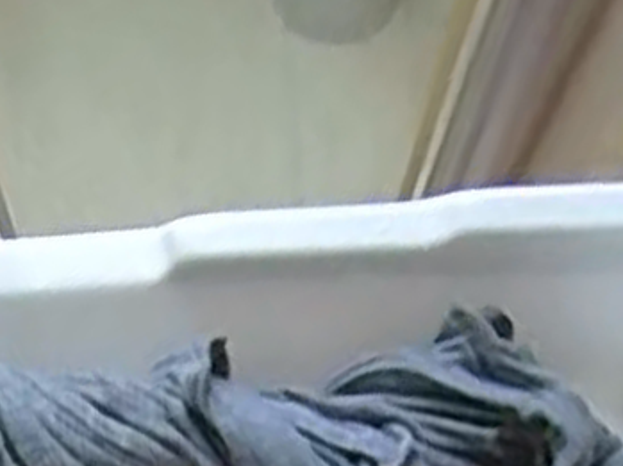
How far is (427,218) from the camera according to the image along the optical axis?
21.18 inches

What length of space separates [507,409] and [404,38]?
983 millimetres

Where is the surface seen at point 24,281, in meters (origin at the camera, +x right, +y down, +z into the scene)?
(-0.114, 0.019, 0.534)

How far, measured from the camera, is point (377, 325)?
565 millimetres

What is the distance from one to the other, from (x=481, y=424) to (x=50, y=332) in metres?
0.171

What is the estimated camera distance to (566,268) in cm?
55.2

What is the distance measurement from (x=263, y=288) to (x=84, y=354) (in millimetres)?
77

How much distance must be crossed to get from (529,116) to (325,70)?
56.6 centimetres

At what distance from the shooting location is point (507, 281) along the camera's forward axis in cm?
55.7

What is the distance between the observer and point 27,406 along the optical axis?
1.561 ft

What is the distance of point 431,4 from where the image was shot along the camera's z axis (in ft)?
4.702

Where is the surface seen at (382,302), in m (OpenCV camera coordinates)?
(0.029, 0.028, 0.560)

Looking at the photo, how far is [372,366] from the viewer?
521mm

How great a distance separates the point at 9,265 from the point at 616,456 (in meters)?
0.243

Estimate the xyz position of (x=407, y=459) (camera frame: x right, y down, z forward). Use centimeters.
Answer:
(3.4, 8.1, 49.2)

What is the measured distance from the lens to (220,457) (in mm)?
476

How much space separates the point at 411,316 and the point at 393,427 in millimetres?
72

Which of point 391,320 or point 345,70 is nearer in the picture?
point 391,320

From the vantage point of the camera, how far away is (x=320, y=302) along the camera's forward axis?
0.556 metres
